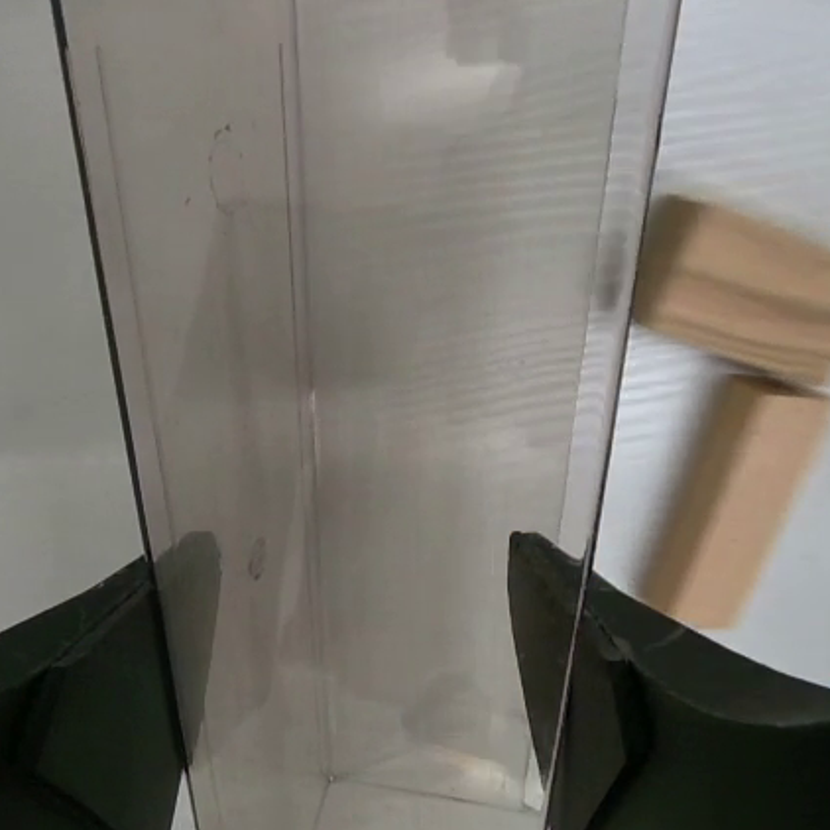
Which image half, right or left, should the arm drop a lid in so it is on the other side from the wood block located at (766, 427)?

Left

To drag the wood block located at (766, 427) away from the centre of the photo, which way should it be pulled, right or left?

Right

